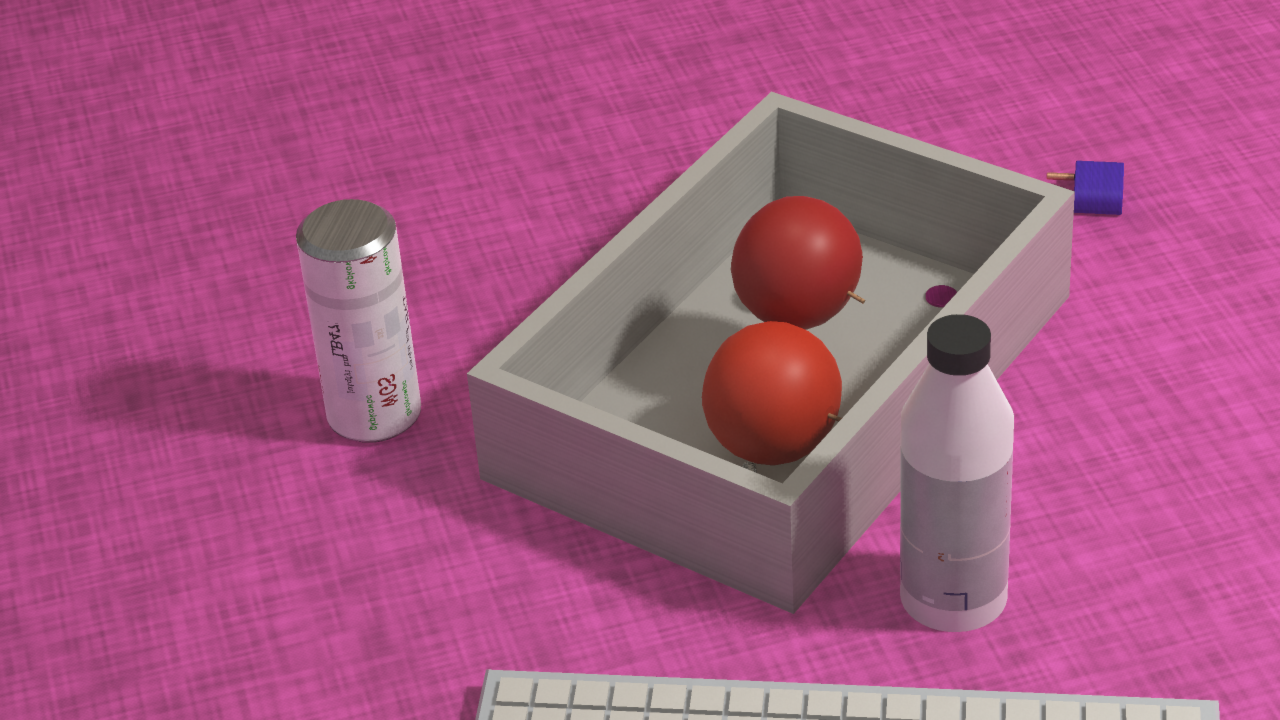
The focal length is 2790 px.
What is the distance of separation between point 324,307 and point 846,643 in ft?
1.082

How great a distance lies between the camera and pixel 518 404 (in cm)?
145.8

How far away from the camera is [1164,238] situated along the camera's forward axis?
164.5 cm

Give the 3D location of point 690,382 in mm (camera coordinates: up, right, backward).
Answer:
(-13, 28, -1564)

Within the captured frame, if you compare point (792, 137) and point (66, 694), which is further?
point (792, 137)

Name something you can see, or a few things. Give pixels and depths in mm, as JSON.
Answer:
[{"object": "can", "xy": [359, 319], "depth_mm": 1484}, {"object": "coin", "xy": [939, 295], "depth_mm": 1608}]

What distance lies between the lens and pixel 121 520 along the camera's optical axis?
59.34 inches

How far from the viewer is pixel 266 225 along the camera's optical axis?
5.595 feet

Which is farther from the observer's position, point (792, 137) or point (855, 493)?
point (792, 137)

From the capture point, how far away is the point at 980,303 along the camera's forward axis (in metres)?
1.497

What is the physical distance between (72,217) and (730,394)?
0.487 meters

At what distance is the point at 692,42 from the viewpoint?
1.834m

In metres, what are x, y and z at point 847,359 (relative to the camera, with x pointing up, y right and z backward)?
(0.000, 0.117, -1.572)

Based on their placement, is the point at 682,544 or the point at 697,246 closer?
the point at 682,544

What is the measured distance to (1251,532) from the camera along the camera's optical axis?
145.0 centimetres

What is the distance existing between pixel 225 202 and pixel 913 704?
0.602 meters

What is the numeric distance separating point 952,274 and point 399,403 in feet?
1.101

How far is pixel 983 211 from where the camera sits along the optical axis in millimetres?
1592
